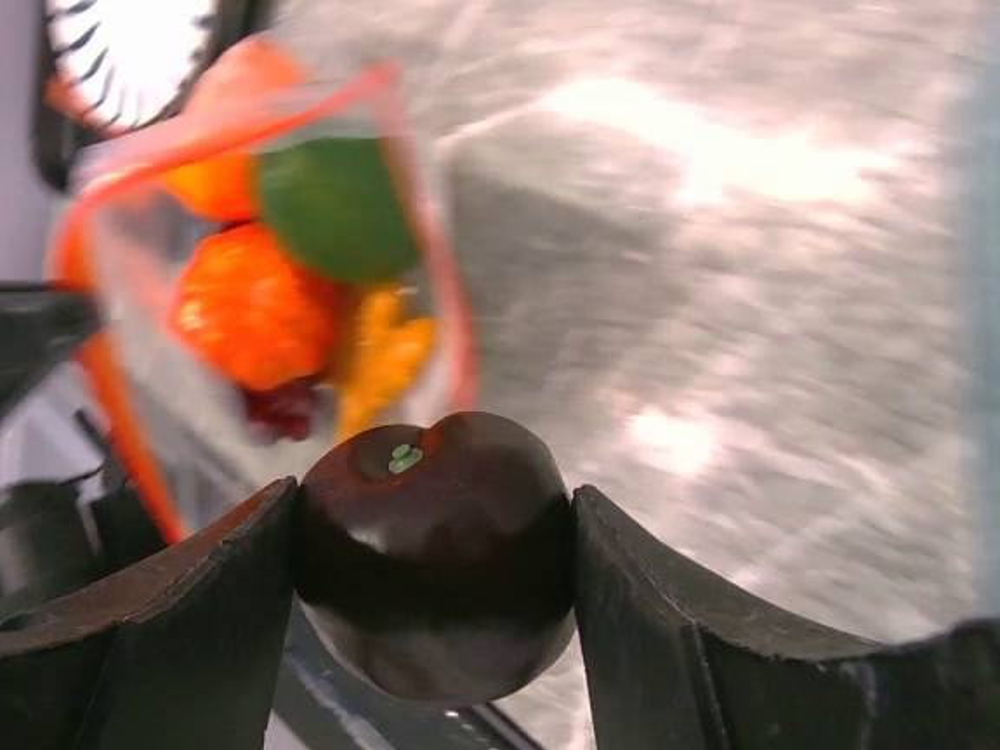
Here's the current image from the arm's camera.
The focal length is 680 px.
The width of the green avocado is 5.3 cm.
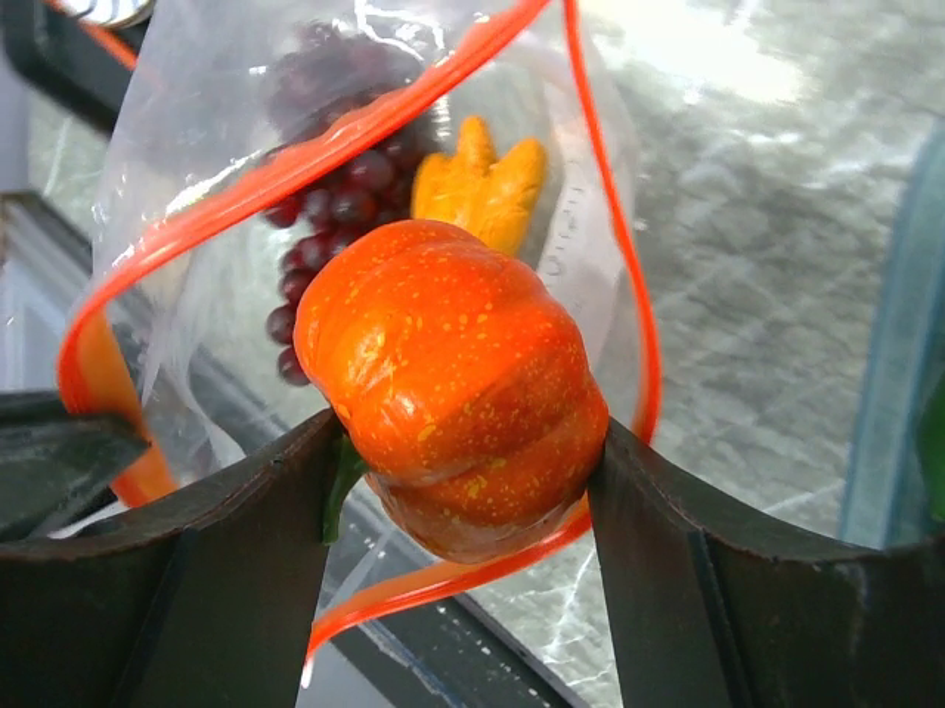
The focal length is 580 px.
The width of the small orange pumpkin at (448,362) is 5.1 cm.
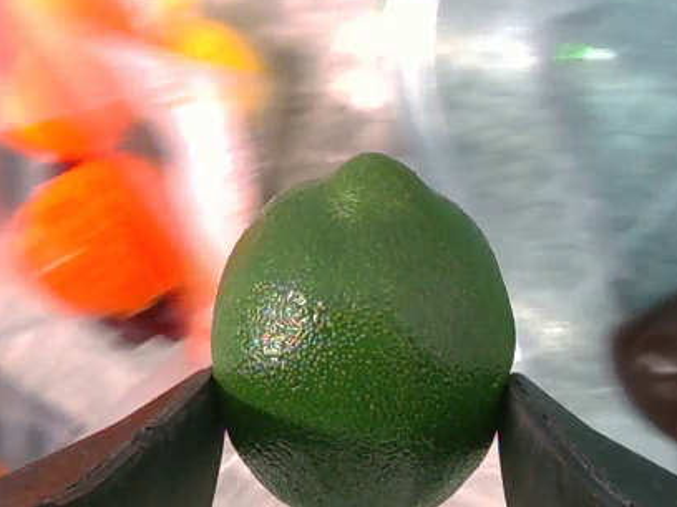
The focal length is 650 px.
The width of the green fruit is 6.2 cm.
